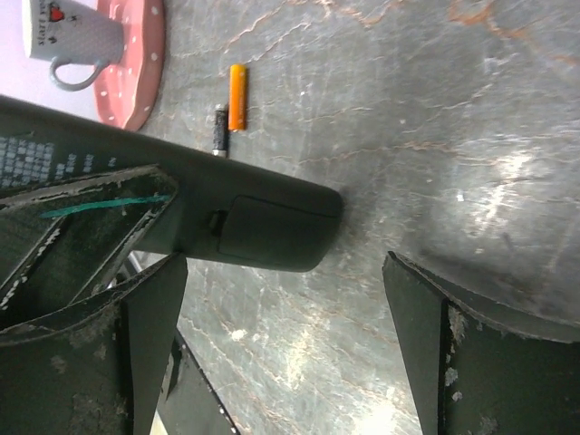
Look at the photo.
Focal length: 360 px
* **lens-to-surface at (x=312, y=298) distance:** 20.4 cm
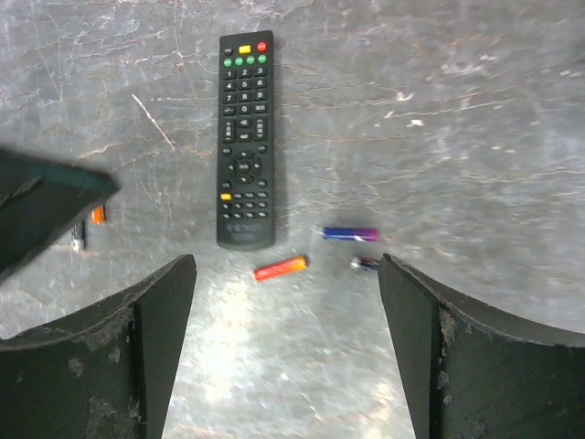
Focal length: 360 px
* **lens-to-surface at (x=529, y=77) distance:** 28.0 cm
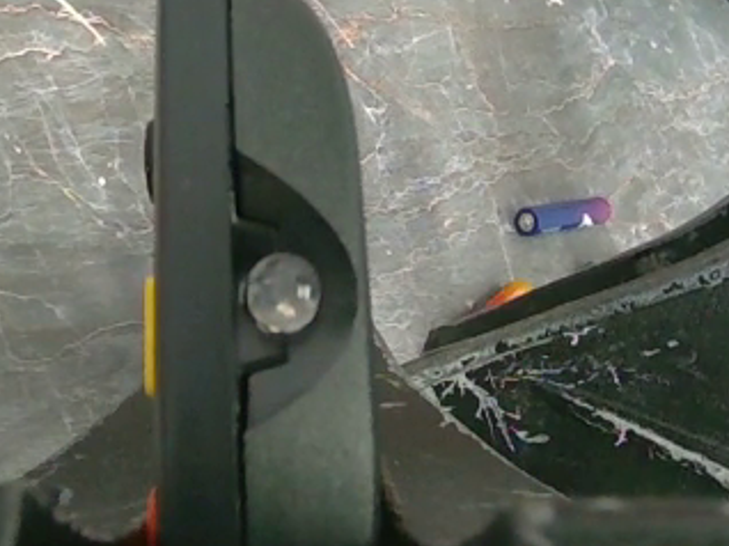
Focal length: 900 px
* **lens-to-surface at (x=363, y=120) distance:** 28.8 cm
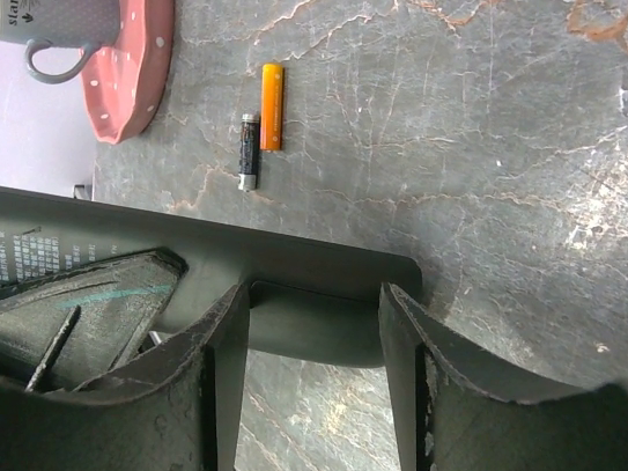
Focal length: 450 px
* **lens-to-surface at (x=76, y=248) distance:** 14.3 cm
